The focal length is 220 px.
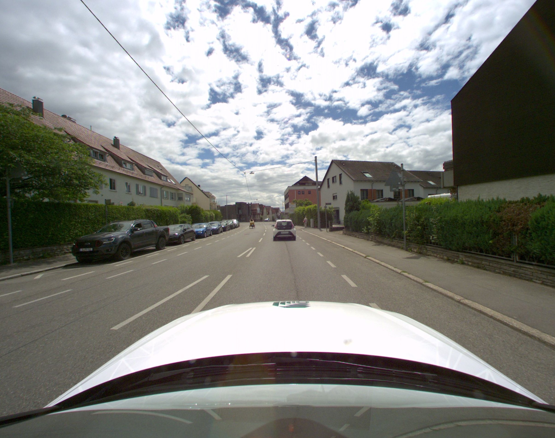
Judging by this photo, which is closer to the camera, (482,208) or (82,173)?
(482,208)

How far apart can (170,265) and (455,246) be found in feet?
30.5

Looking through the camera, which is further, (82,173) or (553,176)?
(82,173)

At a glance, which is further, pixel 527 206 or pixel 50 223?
pixel 50 223

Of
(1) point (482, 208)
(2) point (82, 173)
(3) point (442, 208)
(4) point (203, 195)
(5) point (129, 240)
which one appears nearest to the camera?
(1) point (482, 208)

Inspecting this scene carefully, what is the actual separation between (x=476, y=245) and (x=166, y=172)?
53.0 m

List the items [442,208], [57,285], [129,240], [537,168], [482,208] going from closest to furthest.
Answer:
[482,208], [57,285], [442,208], [537,168], [129,240]

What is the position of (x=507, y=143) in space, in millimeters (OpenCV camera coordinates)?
(9350, -3001, 8579)

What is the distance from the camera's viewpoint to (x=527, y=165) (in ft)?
26.4

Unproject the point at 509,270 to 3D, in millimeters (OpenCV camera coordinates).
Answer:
(5246, 1139, 4813)

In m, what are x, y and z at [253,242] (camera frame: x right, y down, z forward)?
(-1.55, 1.54, 15.25)

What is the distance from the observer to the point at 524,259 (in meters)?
4.61

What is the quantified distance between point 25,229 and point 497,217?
55.3 feet

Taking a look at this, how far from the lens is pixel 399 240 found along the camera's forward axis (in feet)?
31.7

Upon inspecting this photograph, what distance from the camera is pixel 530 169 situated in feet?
26.1

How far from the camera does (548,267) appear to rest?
416cm

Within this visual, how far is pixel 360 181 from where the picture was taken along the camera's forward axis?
32.0m

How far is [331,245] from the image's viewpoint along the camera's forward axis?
1198 centimetres

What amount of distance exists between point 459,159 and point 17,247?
789 inches

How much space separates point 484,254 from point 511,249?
0.88 m

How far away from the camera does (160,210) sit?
21.5 metres

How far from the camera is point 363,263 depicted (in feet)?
23.3

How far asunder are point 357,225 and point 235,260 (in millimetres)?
9504
